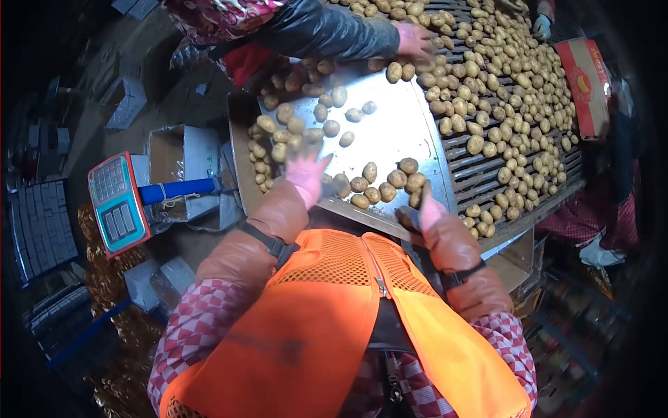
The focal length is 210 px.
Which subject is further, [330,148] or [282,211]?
[330,148]

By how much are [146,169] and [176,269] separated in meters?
0.853

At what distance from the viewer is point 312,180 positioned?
45.3cm

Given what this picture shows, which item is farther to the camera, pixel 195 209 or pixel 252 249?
pixel 195 209

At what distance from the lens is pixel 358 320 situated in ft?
0.581

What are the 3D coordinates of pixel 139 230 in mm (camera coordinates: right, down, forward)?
(-469, 73, 377)

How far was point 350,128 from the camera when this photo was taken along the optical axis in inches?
20.48

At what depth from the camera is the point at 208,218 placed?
1044 mm

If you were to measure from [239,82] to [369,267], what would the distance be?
1.839ft

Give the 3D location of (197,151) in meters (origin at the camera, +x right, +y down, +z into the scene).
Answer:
(-0.569, -0.222, 0.801)

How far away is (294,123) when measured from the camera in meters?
0.491

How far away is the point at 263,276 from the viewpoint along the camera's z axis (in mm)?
343

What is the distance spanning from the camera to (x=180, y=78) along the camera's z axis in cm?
114.7

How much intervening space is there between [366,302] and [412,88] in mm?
529

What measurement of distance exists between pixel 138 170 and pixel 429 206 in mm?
1194

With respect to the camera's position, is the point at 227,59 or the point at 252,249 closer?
the point at 252,249

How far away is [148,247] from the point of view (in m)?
1.398

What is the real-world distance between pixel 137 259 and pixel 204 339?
1.952 meters

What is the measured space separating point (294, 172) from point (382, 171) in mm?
227

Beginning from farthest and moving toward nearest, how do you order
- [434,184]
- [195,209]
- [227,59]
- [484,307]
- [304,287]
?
[195,209] → [434,184] → [227,59] → [484,307] → [304,287]

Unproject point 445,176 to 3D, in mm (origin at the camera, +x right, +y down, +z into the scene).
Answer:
(322, -68, 514)

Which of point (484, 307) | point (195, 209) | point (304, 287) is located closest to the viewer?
point (304, 287)

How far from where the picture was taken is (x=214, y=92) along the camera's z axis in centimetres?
120.5
